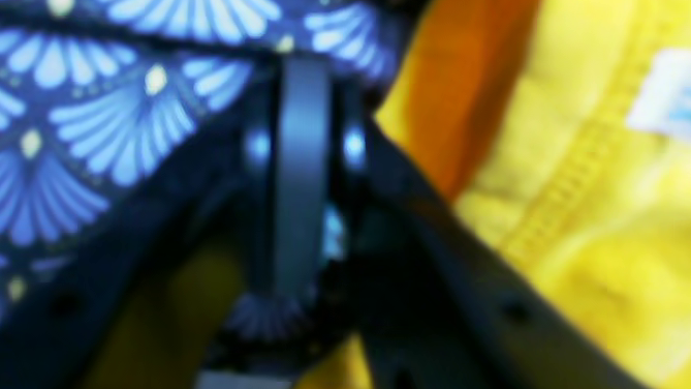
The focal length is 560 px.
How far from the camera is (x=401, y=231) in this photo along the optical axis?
8.1cm

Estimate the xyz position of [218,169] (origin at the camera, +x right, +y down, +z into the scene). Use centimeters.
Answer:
(-2.0, -0.4, 8.8)

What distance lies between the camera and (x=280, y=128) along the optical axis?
0.094m

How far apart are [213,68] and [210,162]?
25 mm

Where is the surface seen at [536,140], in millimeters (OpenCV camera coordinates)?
(34, -10, 103)

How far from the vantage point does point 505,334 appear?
0.065m

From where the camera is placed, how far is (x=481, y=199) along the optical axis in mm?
107

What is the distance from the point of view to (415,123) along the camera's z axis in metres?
0.115

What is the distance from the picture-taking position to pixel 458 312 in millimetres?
68

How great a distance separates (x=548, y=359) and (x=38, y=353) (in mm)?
52

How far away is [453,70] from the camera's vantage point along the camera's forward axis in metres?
0.109

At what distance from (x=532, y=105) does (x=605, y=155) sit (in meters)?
0.016

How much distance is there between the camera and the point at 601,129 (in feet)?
0.340

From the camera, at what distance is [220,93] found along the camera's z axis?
107mm

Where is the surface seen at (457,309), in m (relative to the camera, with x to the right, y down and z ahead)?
(0.013, 0.013, 0.069)
